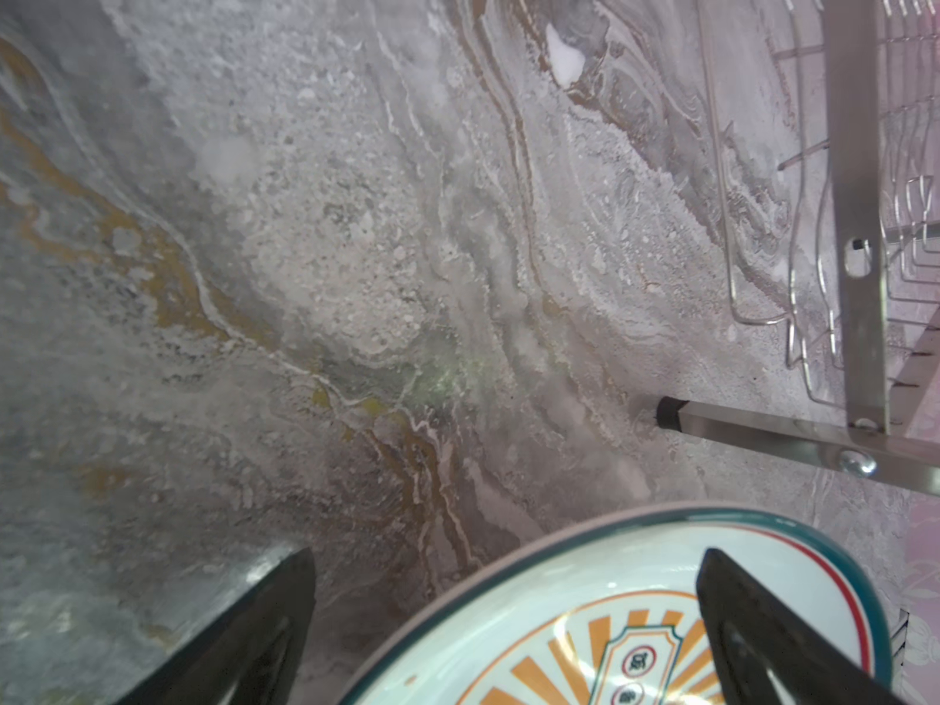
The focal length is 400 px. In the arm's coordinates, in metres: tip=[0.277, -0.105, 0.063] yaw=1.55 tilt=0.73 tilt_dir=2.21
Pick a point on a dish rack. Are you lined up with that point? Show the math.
Dish rack: at (860, 306)
Spot straight below the gripper: (506, 570)
Offset right in the image: about 0.121 m
Offset up in the image: about 0.061 m
Image right, in the arm's axes = (cos(yaw), sin(yaw)) = (cos(1.55), sin(1.55)) = (0.021, 1.000)
Image up, in the arm's axes = (-sin(yaw), cos(yaw)) = (-1.000, 0.021)
Move = offset right * image right + offset up * image up = 0.121 * (0.021, 1.000) + 0.061 * (-1.000, 0.021) = (-0.058, 0.122) m
Target = tip + move = (0.277, -0.105) + (-0.058, 0.122) = (0.219, 0.017) m
Distance to move = sqrt((-0.058)^2 + 0.122^2) = 0.135 m
Lined up (within 0.02 m)? 0.135 >= 0.02, so no
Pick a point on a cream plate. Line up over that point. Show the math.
Cream plate: at (575, 623)
Spot straight below the gripper: (506, 570)
Offset right in the image: about 0.024 m
Offset up in the image: about -0.022 m
Image right, in the arm's axes = (cos(yaw), sin(yaw)) = (cos(1.55), sin(1.55)) = (0.021, 1.000)
Image up, in the arm's axes = (-sin(yaw), cos(yaw)) = (-1.000, 0.021)
Move = offset right * image right + offset up * image up = 0.024 * (0.021, 1.000) + (-0.022) * (-1.000, 0.021) = (0.023, 0.024) m
Target = tip + move = (0.277, -0.105) + (0.023, 0.024) = (0.300, -0.081) m
Distance to move = sqrt(0.023^2 + 0.024^2) = 0.033 m
Lined up before moving (within 0.02 m)? 0.033 >= 0.02, so no
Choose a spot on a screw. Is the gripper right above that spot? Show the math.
Screw: at (857, 463)
Spot straight below the gripper: (506, 570)
Offset right in the image: about 0.126 m
Offset up in the image: about 0.010 m
Image right, in the arm's axes = (cos(yaw), sin(yaw)) = (cos(1.55), sin(1.55)) = (0.021, 1.000)
Image up, in the arm's axes = (-sin(yaw), cos(yaw)) = (-1.000, 0.021)
Move = offset right * image right + offset up * image up = 0.126 * (0.021, 1.000) + 0.010 * (-1.000, 0.021) = (-0.007, 0.126) m
Target = tip + move = (0.277, -0.105) + (-0.007, 0.126) = (0.270, 0.021) m
Distance to move = sqrt((-0.007)^2 + 0.126^2) = 0.126 m
Lined up (within 0.02 m)? 0.126 >= 0.02, so no
